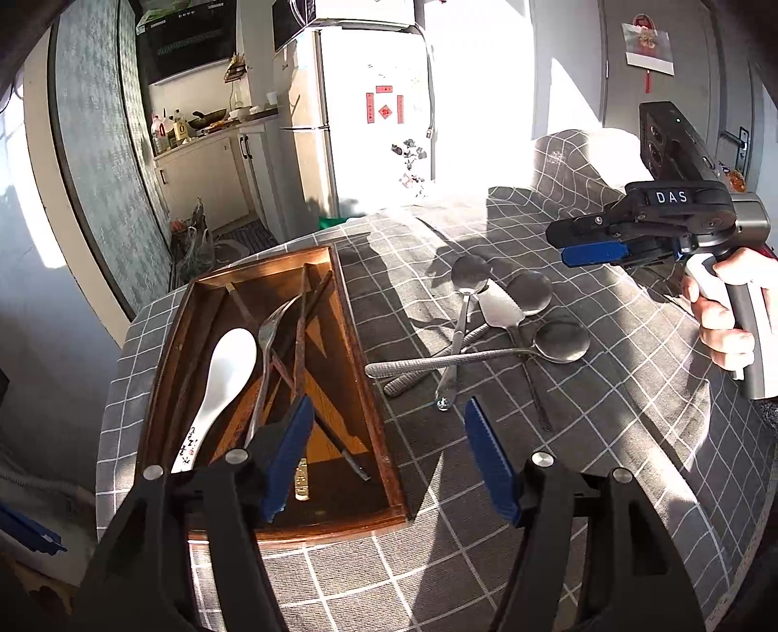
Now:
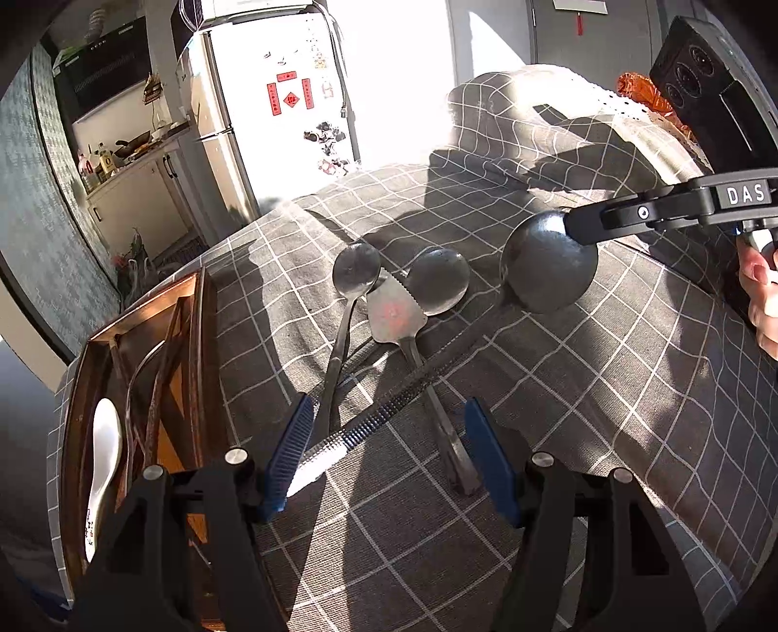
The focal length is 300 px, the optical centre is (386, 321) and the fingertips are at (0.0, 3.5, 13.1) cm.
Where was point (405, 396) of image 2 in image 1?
[511, 364]
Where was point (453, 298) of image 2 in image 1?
[540, 306]
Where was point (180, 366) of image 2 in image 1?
[316, 317]
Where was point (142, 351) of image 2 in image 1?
[256, 300]
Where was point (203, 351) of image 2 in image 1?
[350, 306]
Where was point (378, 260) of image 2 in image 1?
[488, 270]
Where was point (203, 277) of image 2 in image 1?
[337, 253]
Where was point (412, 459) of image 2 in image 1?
[514, 404]
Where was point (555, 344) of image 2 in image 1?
[603, 349]
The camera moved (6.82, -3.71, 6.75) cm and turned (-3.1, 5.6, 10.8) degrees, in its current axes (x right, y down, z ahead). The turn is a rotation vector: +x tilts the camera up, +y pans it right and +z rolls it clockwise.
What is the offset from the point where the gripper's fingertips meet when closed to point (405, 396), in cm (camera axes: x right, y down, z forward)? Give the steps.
Match in image 1: (511, 364)
Lens distortion: too large to triangulate
Depth ≈ 13.5 cm
Right of the camera = (x - centre x) × depth / focal length = (405 - 386) × 13.5 / 300 = 0.9 cm
Down from the camera = (y - centre y) × depth / focal length = (396 - 321) × 13.5 / 300 = 3.4 cm
From the fingertips = (right, down, depth) - fingertips = (0.9, 3.4, 13.5) - (0.0, 3.5, 13.1) = (0.9, -0.1, 0.4) cm
Is that point where the fingertips would close? yes
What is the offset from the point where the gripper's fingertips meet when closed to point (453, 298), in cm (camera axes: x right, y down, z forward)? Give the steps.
Match in image 1: (540, 306)
Lens distortion: too large to triangulate
Depth ≈ 19.9 cm
Right of the camera = (x - centre x) × depth / focal length = (453 - 386) × 19.9 / 300 = 4.4 cm
Down from the camera = (y - centre y) × depth / focal length = (298 - 321) × 19.9 / 300 = -1.5 cm
From the fingertips = (right, down, depth) - fingertips = (4.4, -1.5, 19.9) - (0.0, 3.5, 13.1) = (4.4, -5.0, 6.8) cm
Is that point where the fingertips would close? no
